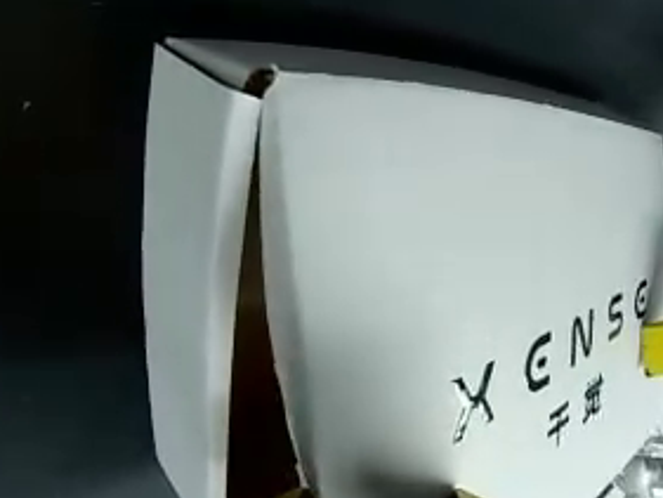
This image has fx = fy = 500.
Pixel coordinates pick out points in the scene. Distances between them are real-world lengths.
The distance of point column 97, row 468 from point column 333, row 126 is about 0.146 m.
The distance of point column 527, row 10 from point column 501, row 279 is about 0.102 m.
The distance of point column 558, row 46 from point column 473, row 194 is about 0.113 m.
